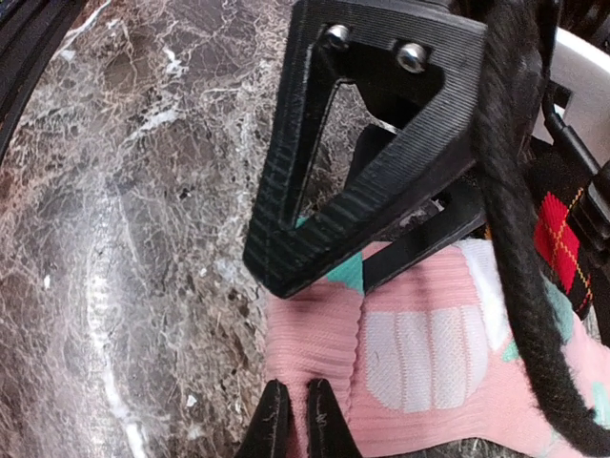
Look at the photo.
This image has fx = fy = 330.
gripper advance needed to reach the pink sock at (420,363) ... 1.9 cm
lateral correction for the pink sock at (420,363) ... right 4.9 cm
